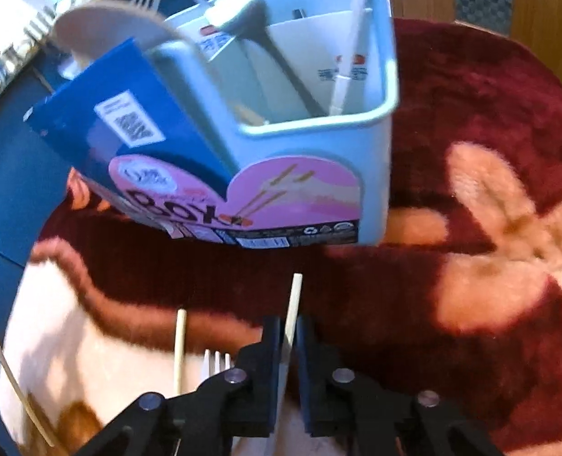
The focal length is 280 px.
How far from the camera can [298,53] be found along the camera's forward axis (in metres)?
0.108

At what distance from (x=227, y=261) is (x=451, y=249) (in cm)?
12.4

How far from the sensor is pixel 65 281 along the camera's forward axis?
0.188m

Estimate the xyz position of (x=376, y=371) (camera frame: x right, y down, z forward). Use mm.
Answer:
(40, 60, 100)

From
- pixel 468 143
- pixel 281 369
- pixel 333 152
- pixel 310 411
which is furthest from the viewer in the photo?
pixel 468 143

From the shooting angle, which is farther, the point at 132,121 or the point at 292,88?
the point at 292,88

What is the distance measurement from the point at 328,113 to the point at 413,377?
0.130 metres

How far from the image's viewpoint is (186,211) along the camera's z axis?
12.5 centimetres

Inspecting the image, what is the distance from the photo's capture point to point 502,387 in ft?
0.252

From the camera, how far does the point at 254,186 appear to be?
9.9 cm

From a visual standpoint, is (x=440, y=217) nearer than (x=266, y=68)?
No

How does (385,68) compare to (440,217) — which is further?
(440,217)

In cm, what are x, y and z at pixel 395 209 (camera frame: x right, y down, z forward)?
(6.9, -1.2, 15.7)

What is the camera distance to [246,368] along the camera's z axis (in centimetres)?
8.0

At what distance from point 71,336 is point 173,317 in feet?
0.362

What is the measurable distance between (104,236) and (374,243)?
199 mm

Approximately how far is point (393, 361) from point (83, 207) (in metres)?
0.325

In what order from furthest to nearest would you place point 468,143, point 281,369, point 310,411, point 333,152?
1. point 468,143
2. point 281,369
3. point 333,152
4. point 310,411

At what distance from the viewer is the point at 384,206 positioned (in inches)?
4.66

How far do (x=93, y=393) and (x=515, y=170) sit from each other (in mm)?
312

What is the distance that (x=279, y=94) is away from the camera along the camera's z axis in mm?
129

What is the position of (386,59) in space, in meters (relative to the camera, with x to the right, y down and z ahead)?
(0.037, -0.061, 0.081)

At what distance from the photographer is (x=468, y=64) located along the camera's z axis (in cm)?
18.5
